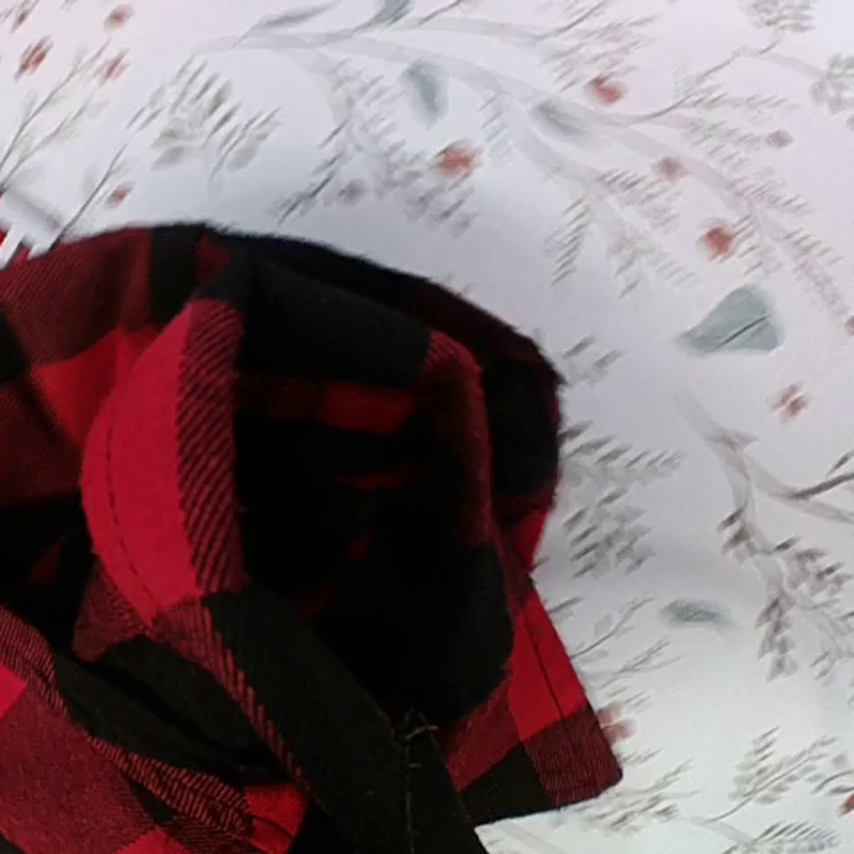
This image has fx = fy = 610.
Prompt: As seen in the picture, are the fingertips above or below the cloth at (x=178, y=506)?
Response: Below

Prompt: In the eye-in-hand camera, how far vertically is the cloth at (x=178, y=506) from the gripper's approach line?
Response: Up: 0.045 metres

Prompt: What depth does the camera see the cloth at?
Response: 0.076 metres

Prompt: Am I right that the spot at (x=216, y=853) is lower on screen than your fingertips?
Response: Yes

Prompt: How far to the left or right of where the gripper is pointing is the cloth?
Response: Left: 0.027 metres

